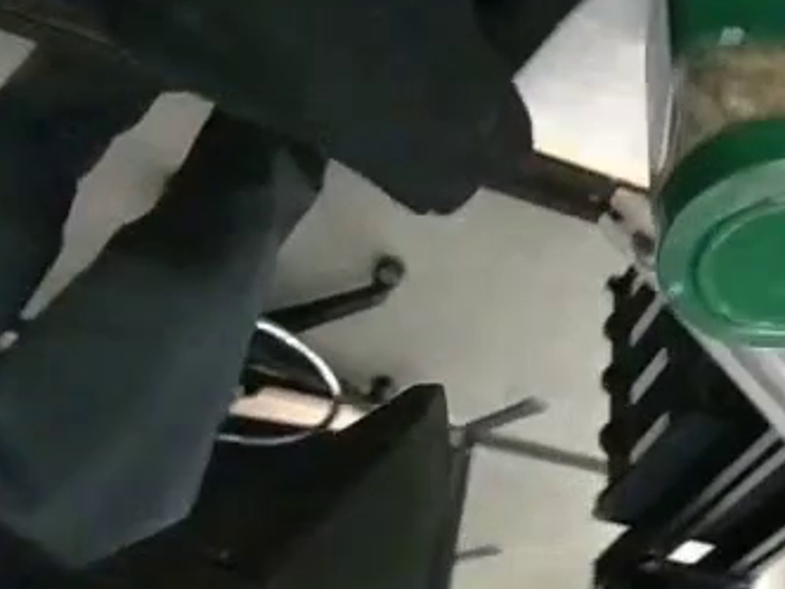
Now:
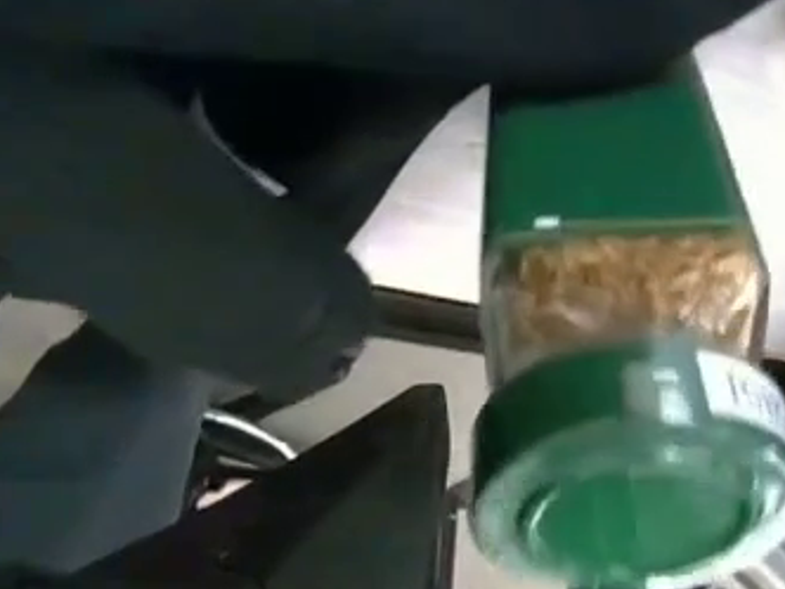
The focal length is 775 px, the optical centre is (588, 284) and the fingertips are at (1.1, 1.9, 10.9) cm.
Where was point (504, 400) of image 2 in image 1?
[697, 161]
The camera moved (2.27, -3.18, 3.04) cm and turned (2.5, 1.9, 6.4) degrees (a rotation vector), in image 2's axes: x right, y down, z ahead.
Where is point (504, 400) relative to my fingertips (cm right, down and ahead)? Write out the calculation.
Match in image 1: (697, 161)
Lens distortion: small
Without the rotation = (697, 161) rotated by (-2.5, -1.9, -6.4) degrees = (658, 186)
Shift in y = 186 - 400 = -214 px
Pixels from centre = 186 - 284 = -98 px
Depth = (focal length * move down - pixels from centre * move ahead) / shift = (775 * (-3.18) - (-98) * 3.04) / (-214) = (-2464.5 - (-297.92)) / (-214) = -2166.58 / (-214) = 10.1 cm
Right of the camera = (x - centre x) * depth / focal length = (504 - 588) * 10.1 / 775 = -1.1 cm
Down from the camera = (y - centre y) * depth / focal length = (400 - 284) * 10.1 / 775 = 1.5 cm
From the fingertips = (right, down, depth) - fingertips = (-1.1, 1.5, 10.1) - (1.1, 1.9, 10.9) = (-2.2, -0.4, -0.8) cm
Between the fingers? maybe
